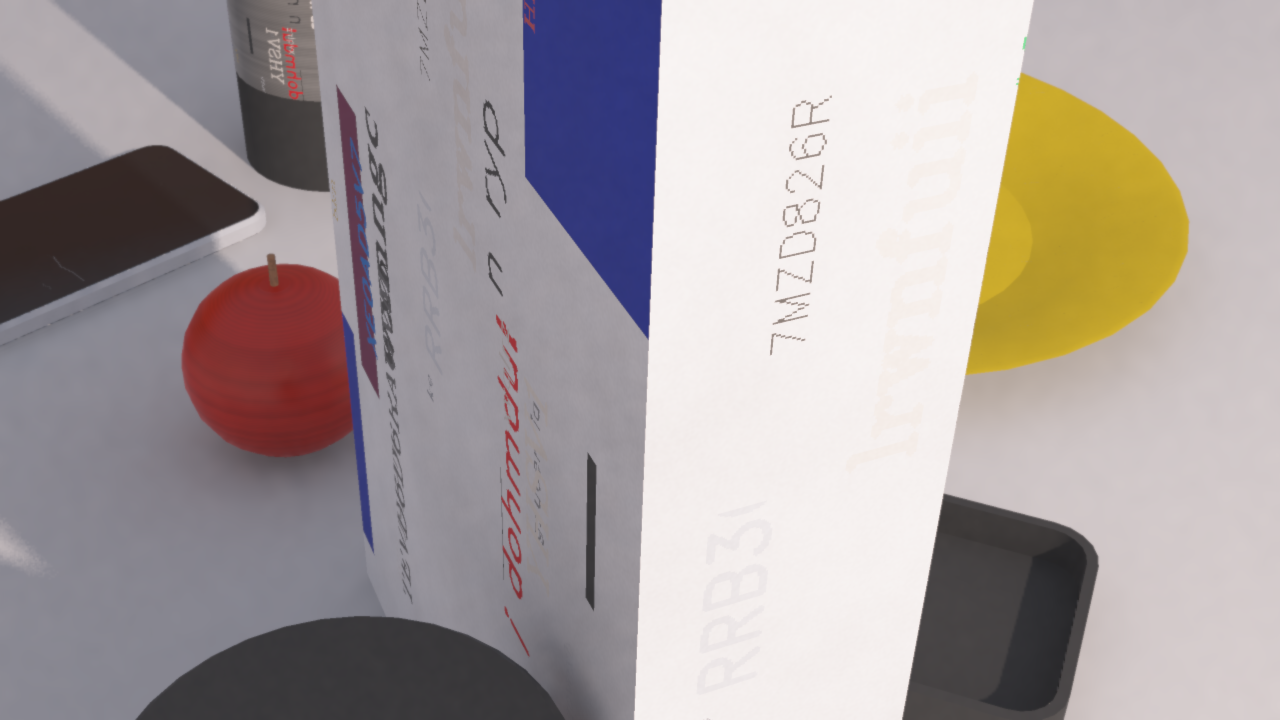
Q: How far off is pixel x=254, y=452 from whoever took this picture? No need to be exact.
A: Approximately 0.50m
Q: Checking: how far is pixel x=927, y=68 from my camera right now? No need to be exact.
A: Approximately 0.21m
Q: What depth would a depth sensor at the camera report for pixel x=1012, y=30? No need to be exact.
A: Approximately 0.21m
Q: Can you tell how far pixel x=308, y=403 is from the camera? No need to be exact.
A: Approximately 0.48m
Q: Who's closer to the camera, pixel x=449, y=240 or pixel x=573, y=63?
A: Pixel x=573, y=63
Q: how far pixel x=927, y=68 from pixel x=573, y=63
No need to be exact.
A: Approximately 0.05m
